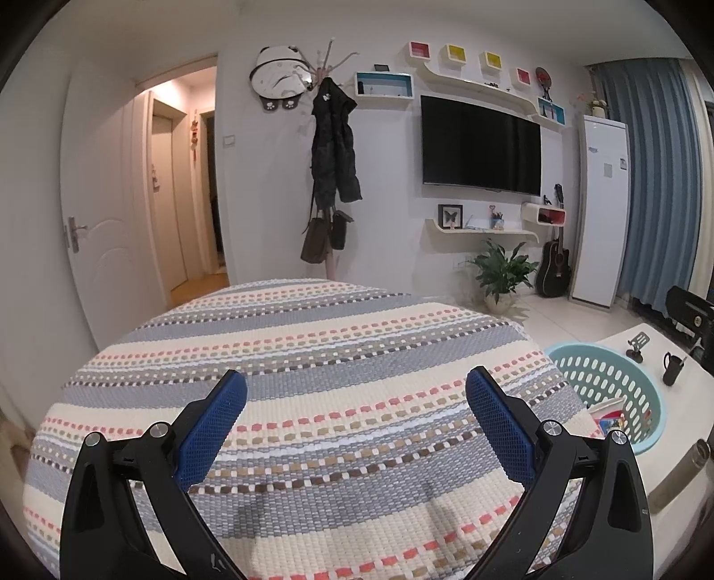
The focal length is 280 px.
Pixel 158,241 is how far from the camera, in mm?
2056
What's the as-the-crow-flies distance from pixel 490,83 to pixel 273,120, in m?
1.653
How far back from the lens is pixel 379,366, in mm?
276
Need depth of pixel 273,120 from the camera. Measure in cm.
144.5
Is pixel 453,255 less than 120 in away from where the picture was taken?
yep
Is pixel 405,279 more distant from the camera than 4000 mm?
nope
